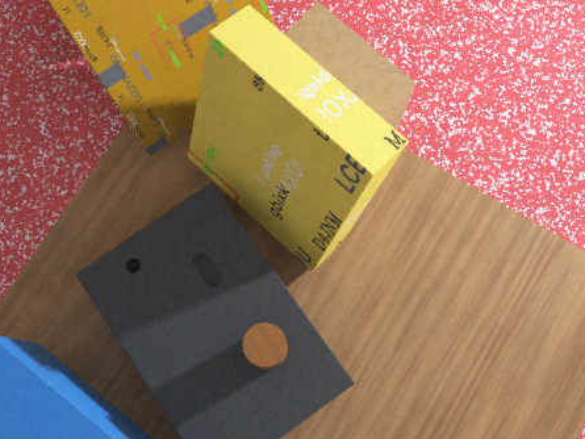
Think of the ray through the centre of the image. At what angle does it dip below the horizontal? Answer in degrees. 76
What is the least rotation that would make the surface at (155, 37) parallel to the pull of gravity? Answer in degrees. 29
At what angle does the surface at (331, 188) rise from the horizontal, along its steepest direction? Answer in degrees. 71
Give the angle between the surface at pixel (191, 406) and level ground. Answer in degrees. 0
